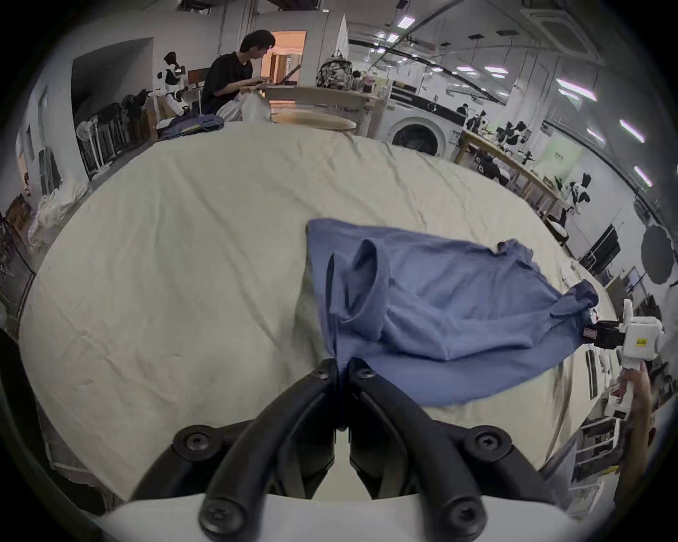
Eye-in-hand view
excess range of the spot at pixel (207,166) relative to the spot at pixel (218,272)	14.4 centimeters
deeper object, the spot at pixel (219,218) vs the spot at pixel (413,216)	the spot at pixel (413,216)
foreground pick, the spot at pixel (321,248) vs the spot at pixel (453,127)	the spot at pixel (321,248)
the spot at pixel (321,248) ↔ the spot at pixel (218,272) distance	14.4 centimeters
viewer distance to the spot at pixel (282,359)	19.1 centimeters
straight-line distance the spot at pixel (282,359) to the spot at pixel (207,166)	46.6 centimeters
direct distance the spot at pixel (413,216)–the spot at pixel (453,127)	127.4 centimeters
